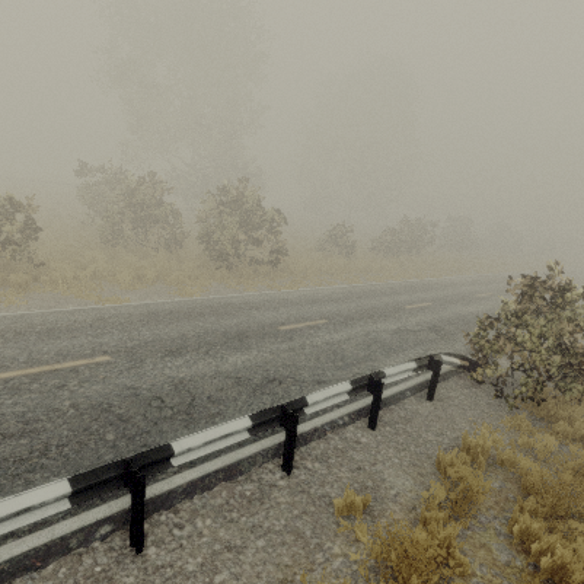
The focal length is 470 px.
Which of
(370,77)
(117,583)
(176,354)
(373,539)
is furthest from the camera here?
(370,77)

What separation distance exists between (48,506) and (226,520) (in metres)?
1.77

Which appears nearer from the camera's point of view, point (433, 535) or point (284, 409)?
point (433, 535)

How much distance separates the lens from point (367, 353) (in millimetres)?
10461

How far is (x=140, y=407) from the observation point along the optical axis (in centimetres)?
693

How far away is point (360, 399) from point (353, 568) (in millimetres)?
3801

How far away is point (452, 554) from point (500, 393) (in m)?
5.19

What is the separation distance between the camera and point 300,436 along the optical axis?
6722mm

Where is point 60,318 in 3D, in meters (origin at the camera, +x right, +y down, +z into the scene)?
(-4.91, 0.62, 10.66)

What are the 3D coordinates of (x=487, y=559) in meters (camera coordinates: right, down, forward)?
(2.14, 2.95, 4.68)

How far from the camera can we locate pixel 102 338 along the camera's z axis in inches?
374

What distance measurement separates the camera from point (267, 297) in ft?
48.7

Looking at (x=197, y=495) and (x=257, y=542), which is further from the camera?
(x=197, y=495)

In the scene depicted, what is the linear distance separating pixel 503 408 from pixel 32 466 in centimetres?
782

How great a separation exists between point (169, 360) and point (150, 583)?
4835 mm

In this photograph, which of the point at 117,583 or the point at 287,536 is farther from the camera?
the point at 287,536

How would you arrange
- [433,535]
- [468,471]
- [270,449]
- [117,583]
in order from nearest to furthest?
[117,583] < [433,535] < [468,471] < [270,449]

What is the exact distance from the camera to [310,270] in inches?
823

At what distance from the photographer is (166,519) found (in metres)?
4.95

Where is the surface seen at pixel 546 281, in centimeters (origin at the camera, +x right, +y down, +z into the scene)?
(481, -19, 835)
